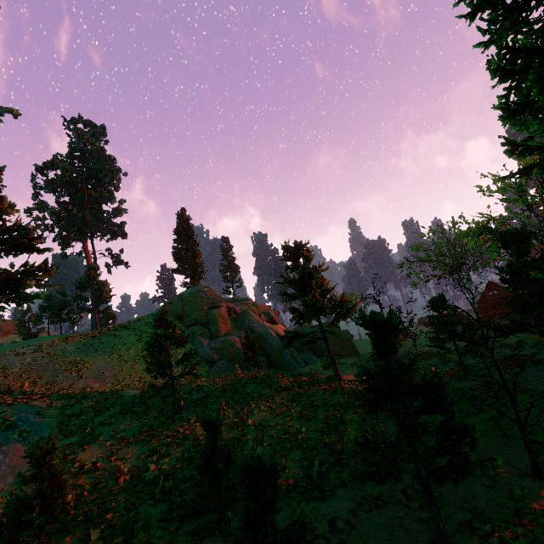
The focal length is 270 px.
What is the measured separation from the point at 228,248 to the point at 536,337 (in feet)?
161

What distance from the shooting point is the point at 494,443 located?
11680mm

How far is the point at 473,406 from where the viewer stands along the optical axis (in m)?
14.4

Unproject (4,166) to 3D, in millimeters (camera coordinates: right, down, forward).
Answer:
(-20102, -7958, 20453)

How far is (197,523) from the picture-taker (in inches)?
360

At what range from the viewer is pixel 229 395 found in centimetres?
1803

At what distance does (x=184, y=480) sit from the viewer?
10664mm

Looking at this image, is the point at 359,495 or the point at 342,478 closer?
the point at 359,495

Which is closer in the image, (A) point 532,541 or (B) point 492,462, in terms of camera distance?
(B) point 492,462

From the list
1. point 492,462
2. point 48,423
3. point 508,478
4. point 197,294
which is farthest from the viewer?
point 197,294

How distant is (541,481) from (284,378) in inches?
571

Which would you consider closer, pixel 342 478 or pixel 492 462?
pixel 492 462

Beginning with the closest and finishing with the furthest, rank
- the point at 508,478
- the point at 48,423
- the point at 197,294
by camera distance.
the point at 508,478 < the point at 48,423 < the point at 197,294

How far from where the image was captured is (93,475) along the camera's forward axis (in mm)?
11148

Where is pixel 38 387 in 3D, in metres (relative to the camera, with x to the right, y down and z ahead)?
(-18.78, 9.27, 21.89)

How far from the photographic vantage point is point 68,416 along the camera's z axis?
15.2 meters

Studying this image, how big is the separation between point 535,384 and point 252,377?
57.7ft

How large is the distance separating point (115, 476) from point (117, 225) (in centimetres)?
4610

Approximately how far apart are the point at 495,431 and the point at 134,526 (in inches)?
593

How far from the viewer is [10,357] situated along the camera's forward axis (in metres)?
26.7

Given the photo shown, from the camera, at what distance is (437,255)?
4259 cm

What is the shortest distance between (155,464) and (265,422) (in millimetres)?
5620

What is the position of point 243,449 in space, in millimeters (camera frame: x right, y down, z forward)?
(-1285, 7997, 12273)
